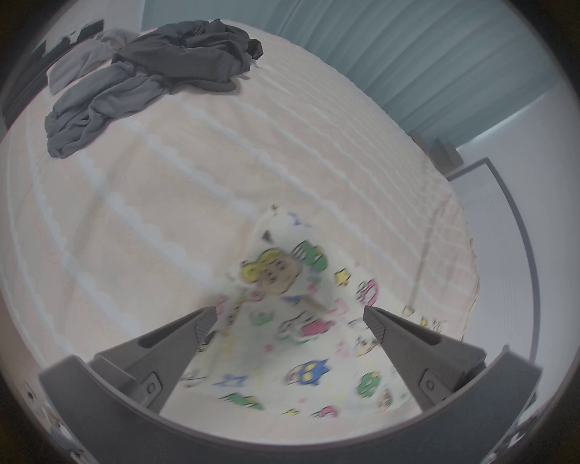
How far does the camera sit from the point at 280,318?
138mm

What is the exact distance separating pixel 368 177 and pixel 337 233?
7.14 inches

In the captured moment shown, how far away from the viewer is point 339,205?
22.9cm

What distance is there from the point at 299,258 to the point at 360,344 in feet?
0.460

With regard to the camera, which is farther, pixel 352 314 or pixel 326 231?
pixel 326 231

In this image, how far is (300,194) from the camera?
20.2cm

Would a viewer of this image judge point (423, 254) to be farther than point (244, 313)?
Yes

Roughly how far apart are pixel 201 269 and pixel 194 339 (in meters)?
0.075

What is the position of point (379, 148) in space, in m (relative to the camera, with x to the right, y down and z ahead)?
(0.275, -0.254, 0.403)

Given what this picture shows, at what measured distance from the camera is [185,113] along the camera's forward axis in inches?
6.36

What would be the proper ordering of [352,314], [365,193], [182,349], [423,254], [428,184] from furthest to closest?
[428,184] > [423,254] > [365,193] > [352,314] > [182,349]

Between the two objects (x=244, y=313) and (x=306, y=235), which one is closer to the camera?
(x=244, y=313)

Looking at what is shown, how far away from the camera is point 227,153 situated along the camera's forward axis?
0.566 ft

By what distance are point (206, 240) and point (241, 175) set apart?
8.5 centimetres

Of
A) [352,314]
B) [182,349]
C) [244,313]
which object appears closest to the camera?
[182,349]

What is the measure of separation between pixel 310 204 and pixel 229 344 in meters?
0.179

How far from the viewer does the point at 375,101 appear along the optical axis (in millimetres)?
908

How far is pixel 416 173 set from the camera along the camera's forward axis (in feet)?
1.731

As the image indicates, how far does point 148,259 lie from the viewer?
109 millimetres

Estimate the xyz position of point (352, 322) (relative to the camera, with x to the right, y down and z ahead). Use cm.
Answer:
(7.4, 10.7, 16.1)

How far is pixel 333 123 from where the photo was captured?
1.040ft

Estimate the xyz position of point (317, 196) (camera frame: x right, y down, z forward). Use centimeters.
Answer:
(3.9, -5.0, 21.4)

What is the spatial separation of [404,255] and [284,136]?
0.323m
